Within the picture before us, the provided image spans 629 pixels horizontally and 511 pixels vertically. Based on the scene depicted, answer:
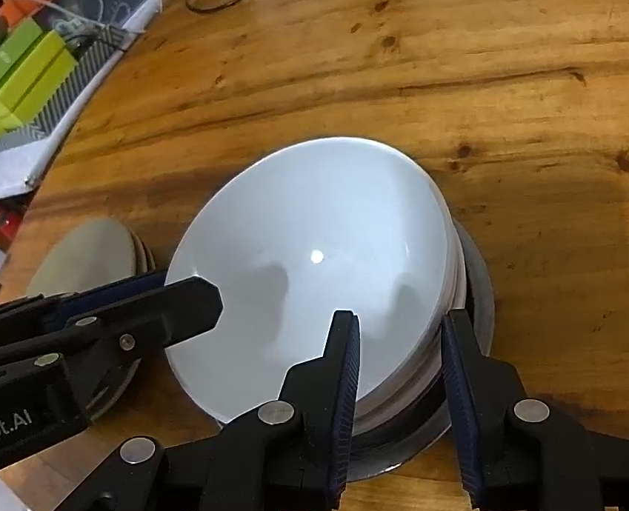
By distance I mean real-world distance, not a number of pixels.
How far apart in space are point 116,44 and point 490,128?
66.8 cm

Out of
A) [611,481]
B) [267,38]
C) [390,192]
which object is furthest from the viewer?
[267,38]

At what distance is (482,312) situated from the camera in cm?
15.3

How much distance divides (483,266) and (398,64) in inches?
7.98

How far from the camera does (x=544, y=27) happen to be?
262 mm

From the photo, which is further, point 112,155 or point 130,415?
point 112,155

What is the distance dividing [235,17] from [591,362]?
0.507 meters

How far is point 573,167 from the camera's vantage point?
8.02 inches

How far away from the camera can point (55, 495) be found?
10.03 inches

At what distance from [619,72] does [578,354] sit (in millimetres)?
180

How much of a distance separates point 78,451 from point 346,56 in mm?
357

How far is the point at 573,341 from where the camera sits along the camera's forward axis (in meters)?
0.167

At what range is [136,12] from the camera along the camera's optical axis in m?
0.741

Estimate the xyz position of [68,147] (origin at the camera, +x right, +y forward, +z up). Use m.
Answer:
(-0.322, 0.515, 0.126)

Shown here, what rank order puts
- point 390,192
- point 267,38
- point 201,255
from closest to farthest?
1. point 390,192
2. point 201,255
3. point 267,38

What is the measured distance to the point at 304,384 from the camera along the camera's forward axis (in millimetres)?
93

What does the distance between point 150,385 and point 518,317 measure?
0.213m

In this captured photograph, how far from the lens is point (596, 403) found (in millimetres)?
150

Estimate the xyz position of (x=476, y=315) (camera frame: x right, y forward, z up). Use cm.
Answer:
(5.6, 15.3, -2.2)

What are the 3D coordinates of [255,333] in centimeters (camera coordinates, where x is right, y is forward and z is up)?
(-2.4, 18.0, -3.1)

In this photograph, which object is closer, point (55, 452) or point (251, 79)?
point (55, 452)

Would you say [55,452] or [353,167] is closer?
[353,167]

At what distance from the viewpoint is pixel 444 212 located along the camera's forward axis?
0.134 meters
